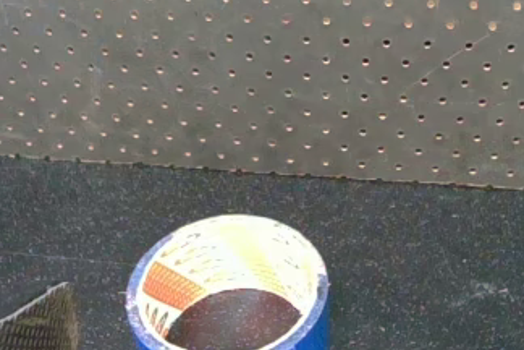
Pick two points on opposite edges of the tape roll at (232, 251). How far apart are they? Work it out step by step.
True span ≈ 8.5 cm
Opposite edges: (128, 313), (327, 313)
Apparent span = 327 - 128 = 199 px
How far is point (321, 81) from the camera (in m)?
0.35
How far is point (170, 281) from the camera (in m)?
0.27
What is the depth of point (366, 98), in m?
0.35
